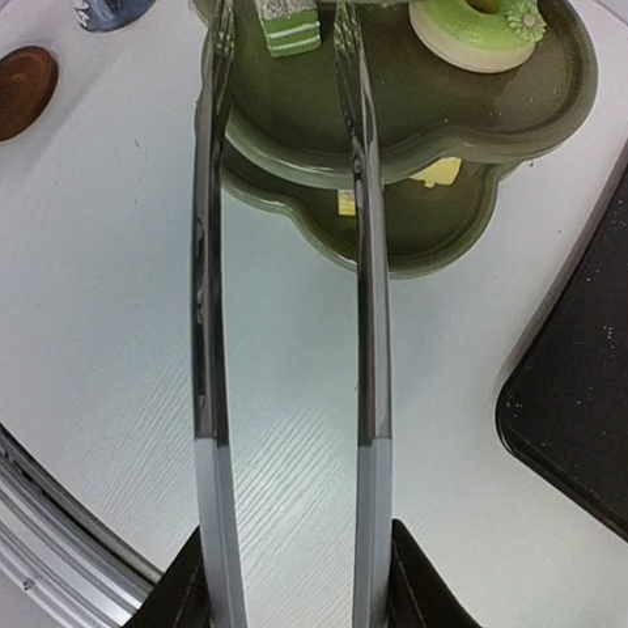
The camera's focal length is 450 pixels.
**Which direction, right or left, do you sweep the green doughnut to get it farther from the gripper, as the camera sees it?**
Right

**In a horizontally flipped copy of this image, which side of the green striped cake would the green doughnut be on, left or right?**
Left

